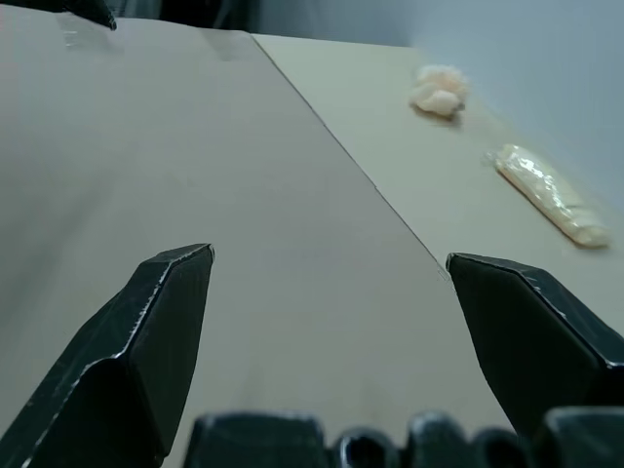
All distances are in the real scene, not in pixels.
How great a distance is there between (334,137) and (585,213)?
0.358 metres

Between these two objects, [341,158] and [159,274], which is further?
[341,158]

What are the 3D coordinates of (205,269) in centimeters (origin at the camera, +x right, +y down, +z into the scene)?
(-2.5, 1.0, 9.8)

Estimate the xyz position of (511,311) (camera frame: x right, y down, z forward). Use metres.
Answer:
(0.040, 0.016, 0.075)

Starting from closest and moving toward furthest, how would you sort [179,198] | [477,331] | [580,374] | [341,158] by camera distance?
[580,374] → [477,331] → [179,198] → [341,158]

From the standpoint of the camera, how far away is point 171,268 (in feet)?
0.244

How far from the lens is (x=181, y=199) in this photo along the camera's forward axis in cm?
36.0

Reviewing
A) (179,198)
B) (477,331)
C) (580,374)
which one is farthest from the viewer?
(179,198)

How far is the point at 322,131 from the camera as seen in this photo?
0.534 meters

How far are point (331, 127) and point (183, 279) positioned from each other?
0.499 meters

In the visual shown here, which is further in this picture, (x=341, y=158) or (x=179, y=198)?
(x=341, y=158)

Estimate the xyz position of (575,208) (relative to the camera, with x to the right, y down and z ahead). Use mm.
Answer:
(370, -31, 527)

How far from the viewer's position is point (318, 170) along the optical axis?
0.464m

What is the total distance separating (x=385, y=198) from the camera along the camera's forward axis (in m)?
0.461

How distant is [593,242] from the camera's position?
1.652ft

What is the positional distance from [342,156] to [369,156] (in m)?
0.042

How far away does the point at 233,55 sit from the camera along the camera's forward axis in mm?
631

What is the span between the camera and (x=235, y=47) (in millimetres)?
656

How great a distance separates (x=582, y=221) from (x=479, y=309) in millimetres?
537

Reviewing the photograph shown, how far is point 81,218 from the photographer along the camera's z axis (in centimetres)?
31.1

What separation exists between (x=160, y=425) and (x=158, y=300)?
2.1 centimetres

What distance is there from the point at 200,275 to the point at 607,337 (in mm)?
80

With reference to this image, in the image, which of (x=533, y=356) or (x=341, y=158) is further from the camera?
(x=341, y=158)
